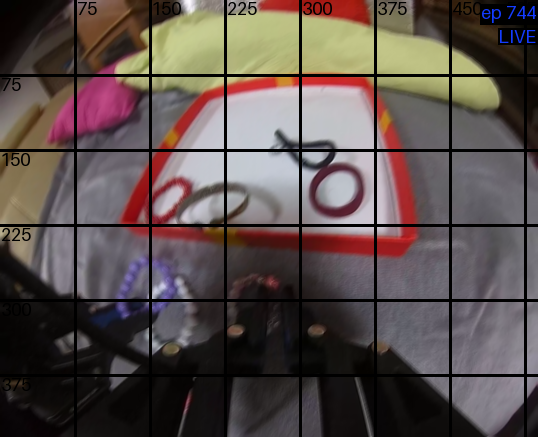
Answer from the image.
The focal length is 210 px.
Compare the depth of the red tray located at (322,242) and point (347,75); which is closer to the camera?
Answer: The red tray located at (322,242).
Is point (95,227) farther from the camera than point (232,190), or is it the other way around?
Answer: Point (95,227).
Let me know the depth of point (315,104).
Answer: 0.230 metres.
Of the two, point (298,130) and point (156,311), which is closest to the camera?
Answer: Point (156,311).
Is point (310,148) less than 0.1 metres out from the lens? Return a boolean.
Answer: False
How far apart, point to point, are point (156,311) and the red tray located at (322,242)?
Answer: 0.142 metres.
